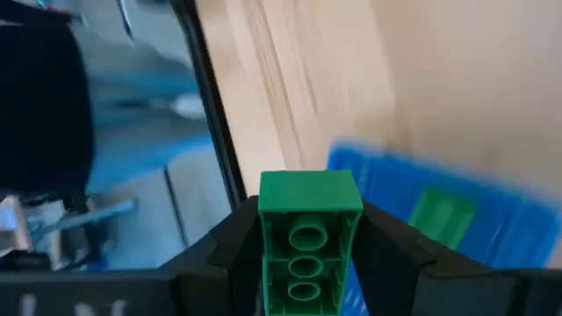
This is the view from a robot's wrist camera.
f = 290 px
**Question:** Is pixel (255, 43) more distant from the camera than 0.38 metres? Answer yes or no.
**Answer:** no

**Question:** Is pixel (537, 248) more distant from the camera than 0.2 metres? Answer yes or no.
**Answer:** no

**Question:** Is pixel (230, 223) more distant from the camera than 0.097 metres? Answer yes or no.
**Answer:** no

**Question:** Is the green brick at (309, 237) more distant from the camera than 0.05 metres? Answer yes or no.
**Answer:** yes

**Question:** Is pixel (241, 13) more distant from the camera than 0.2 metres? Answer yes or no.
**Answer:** yes

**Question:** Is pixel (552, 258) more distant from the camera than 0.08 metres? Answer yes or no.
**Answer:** yes

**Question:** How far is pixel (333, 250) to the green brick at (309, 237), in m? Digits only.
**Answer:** 0.010

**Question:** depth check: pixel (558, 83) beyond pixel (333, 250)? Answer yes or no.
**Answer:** yes

